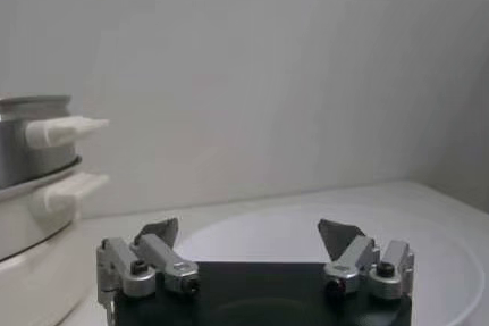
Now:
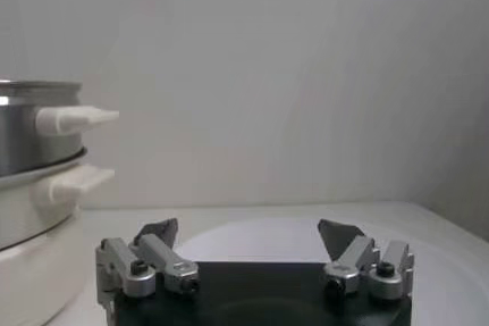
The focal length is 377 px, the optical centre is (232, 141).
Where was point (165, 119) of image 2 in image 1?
[160, 122]
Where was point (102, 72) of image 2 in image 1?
[96, 81]
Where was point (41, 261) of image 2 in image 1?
[45, 267]
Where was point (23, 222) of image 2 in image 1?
[23, 231]
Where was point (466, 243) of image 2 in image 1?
[464, 217]
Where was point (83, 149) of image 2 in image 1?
[77, 157]
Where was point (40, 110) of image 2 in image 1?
[28, 124]
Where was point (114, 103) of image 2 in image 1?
[109, 111]
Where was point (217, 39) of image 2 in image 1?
[204, 39]
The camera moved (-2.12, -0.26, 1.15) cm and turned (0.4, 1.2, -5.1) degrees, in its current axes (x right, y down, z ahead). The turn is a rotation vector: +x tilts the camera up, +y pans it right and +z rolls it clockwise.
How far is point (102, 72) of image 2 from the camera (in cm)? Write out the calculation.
Match in image 1: (96, 81)
Lens distortion: small
With the camera's turn undone = (96, 81) rotated by (-0.4, -1.2, 5.1) degrees = (93, 71)
Shift in x = 93 - 102 = -9 px, too small to triangulate
Depth ≈ 64.8 cm
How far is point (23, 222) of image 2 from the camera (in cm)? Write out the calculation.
Match in image 1: (23, 231)
Lens distortion: small
With the camera's turn undone = (23, 231) rotated by (-0.4, -1.2, 5.1) degrees = (5, 215)
Shift in x = 5 - 23 = -18 px
Pixels from centre = 5 - 232 = -227 px
Depth = (focal length × move right - pixels from centre × move ahead) / shift = (377 × (-2.12) - (-227) × 1.15) / (-18) = (-799.24 - (-261.05)) / (-18) = -538.19 / (-18) = 29.9 cm
